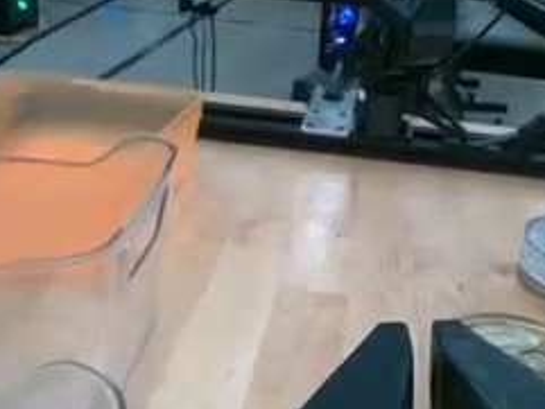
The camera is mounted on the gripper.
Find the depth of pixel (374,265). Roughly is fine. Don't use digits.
fifty-four centimetres

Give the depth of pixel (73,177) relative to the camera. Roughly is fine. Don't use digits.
forty-seven centimetres

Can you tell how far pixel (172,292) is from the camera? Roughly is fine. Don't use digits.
forty-nine centimetres

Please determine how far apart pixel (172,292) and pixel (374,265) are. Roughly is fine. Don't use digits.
fifteen centimetres

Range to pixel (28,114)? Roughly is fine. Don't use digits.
seventy-four centimetres

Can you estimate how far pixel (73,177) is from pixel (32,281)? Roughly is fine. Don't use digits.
eight centimetres

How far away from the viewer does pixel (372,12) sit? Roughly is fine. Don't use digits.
seventy-one centimetres

